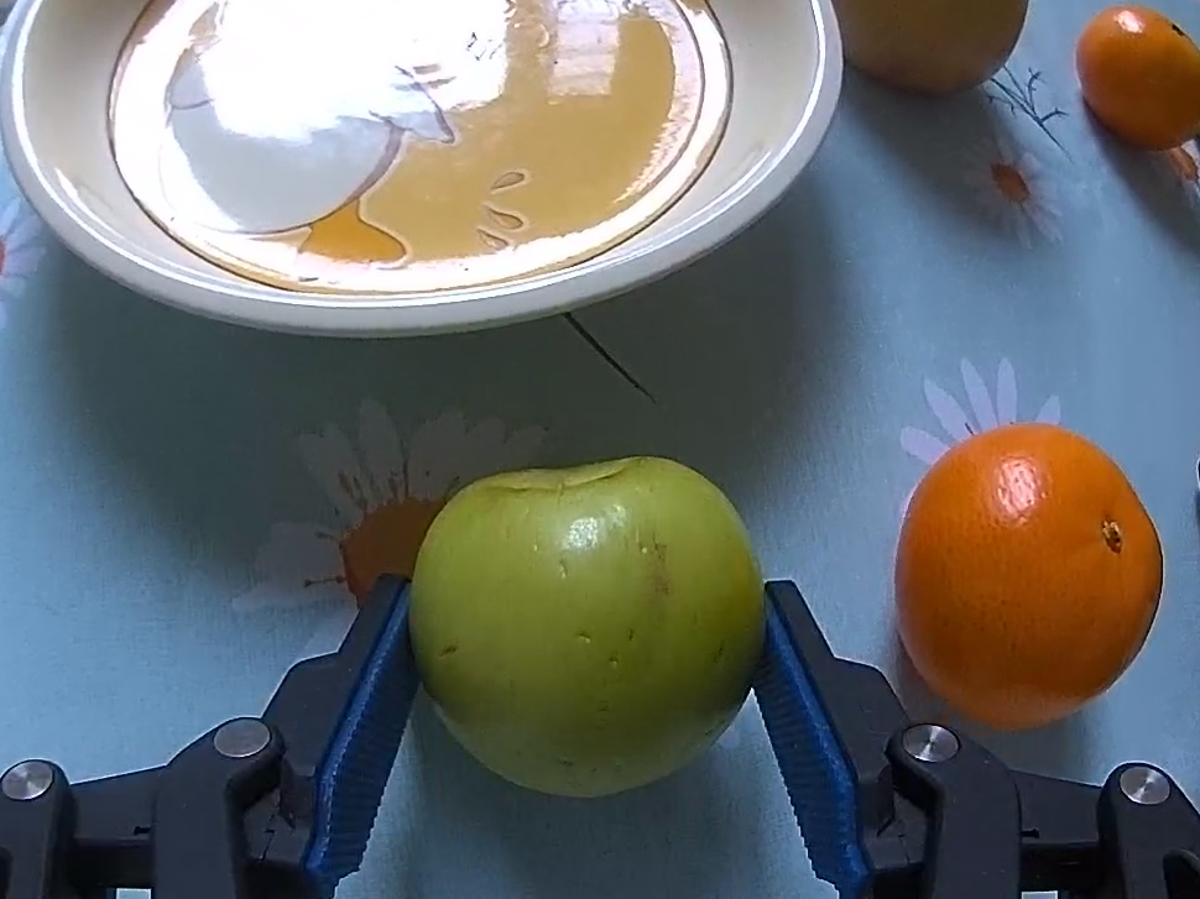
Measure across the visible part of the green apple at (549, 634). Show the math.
True span: about 4.8 cm
Edge pixels: (415, 650), (765, 610)
Span in the image = sqrt((765 - 415)^2 + (650 - 610)^2) = 352 px
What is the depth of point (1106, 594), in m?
0.104
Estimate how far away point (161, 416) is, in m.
0.136
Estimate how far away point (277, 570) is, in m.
0.129
